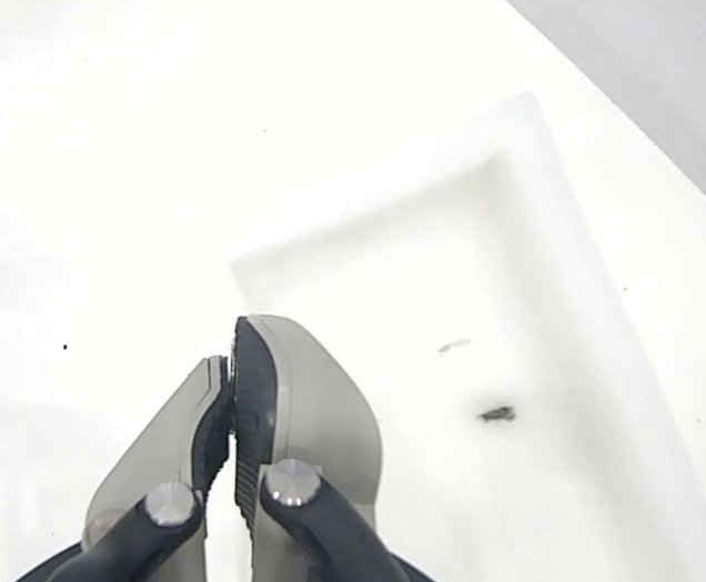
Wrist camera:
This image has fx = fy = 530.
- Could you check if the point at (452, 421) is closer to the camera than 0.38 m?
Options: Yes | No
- Yes
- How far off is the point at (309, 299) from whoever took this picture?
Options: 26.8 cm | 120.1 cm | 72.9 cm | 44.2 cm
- 26.8 cm
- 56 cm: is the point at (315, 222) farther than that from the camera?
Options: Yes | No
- No
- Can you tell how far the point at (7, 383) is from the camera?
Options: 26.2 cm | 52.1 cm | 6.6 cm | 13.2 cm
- 26.2 cm
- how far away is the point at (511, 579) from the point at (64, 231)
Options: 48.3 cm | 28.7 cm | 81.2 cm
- 28.7 cm
